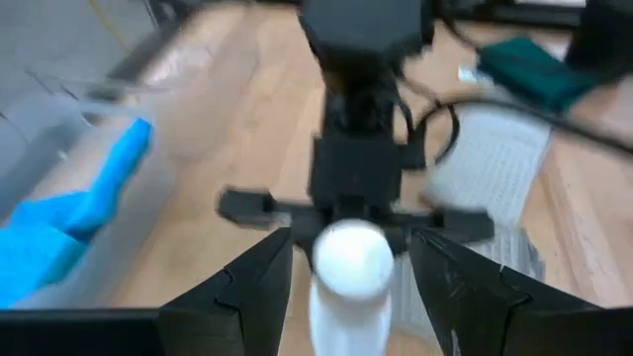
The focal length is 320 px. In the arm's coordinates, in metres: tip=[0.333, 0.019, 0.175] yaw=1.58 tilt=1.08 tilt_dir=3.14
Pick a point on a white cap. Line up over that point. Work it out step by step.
White cap: pixel (346, 259)
Going straight down, the gripper lands: below the picture
Error right in the picture ~ 0.003 m
Error up in the picture ~ 0.009 m
Picture right, in the arm's axes = (cos(yaw), sin(yaw)) = (cos(1.58), sin(1.58)) = (-0.009, 1.000)
Picture up, in the arm's axes = (-sin(yaw), cos(yaw)) = (-1.000, -0.009)
Move = error right * picture right + error up * picture up = 0.003 * (-0.009, 1.000) + 0.009 * (-1.000, -0.009) = (-0.009, 0.003) m
Goal = tip + move = (0.333, 0.019) + (-0.009, 0.003) = (0.324, 0.022) m
Distance to move = sqrt((-0.009)**2 + 0.003**2) = 0.009 m
Lined up to begin with (within 0.02 m)? 0.009 < 0.02, so yes
